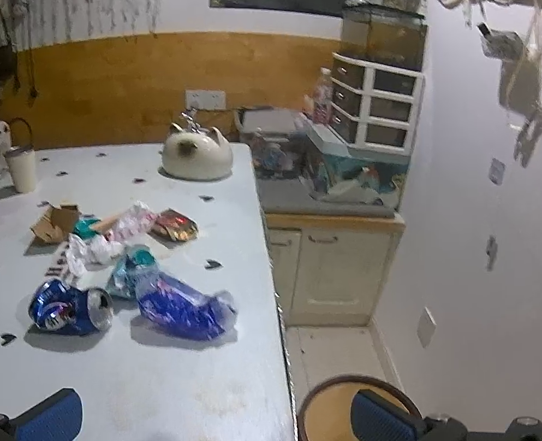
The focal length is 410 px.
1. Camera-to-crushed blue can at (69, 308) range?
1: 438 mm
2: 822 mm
1
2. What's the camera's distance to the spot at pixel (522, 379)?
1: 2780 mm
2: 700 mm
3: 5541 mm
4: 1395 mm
2
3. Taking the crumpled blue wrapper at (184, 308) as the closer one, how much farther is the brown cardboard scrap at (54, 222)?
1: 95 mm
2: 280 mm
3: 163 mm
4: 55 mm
3
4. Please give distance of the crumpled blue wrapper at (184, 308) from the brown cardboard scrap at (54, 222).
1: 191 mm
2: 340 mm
2
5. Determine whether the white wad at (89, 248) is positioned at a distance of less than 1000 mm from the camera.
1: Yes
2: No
1
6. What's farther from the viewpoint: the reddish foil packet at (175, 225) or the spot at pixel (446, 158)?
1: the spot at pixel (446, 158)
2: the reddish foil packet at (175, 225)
1
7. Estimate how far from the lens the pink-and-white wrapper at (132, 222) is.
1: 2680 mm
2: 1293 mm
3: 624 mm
3
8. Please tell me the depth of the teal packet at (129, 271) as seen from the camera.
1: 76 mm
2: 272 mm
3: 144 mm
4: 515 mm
4
